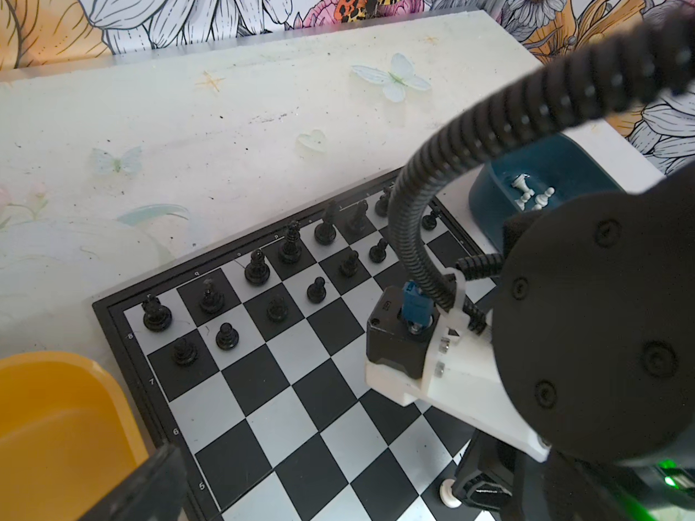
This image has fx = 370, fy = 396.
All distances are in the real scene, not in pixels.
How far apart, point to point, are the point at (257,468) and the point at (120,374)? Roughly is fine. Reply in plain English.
The direct distance between the point at (257,468) and the point at (120,374) works out to 12 centimetres.
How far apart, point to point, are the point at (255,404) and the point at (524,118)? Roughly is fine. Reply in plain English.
The direct distance between the point at (255,404) and the point at (524,118) works out to 25 centimetres.
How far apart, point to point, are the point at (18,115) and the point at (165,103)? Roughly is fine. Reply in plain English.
The direct distance between the point at (18,115) and the point at (165,103) works out to 13 centimetres.
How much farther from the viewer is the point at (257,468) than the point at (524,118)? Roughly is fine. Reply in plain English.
Behind the point at (524,118), at a greater camera distance, sits the point at (257,468), by 18 centimetres.
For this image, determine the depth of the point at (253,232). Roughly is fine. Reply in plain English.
Looking through the camera, the point at (253,232) is about 33 centimetres away.
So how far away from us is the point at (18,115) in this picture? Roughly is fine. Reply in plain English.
The range from the camera to the point at (18,115) is 36 centimetres.
